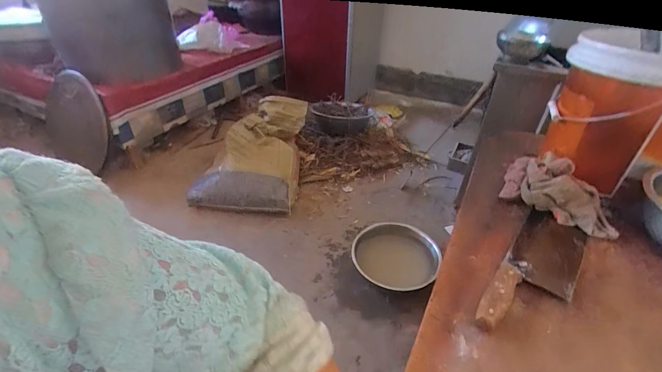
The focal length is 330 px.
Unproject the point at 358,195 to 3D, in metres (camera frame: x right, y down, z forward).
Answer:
(0.123, 0.044, 1.479)

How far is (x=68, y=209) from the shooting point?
16.1cm

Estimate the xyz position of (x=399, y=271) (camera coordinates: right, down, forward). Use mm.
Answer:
(233, 291, 1114)

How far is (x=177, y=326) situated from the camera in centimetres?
20.9

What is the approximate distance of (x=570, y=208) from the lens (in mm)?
560

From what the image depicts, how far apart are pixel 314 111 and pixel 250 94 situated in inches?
20.84

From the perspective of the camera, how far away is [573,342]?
1.335 ft

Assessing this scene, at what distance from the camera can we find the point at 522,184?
59.0 cm

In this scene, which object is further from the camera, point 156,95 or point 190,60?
point 190,60

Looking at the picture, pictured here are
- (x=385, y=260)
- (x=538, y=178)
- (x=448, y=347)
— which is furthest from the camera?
(x=385, y=260)

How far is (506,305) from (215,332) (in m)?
0.377

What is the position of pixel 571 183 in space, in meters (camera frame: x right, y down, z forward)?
(0.407, -0.004, 0.554)

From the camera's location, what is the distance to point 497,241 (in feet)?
1.767

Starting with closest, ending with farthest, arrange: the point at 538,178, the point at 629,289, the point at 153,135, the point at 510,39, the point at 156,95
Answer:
the point at 629,289 < the point at 538,178 < the point at 510,39 < the point at 156,95 < the point at 153,135

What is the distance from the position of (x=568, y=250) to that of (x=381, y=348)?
26.69 inches

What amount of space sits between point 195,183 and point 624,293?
4.649 feet

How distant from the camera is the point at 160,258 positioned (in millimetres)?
210

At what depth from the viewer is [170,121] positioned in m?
1.651

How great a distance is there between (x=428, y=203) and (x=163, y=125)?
4.480ft

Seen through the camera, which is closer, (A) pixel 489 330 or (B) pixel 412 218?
(A) pixel 489 330

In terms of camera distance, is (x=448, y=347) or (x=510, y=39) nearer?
(x=448, y=347)

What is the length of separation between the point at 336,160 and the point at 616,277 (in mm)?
1239

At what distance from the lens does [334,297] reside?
3.748ft
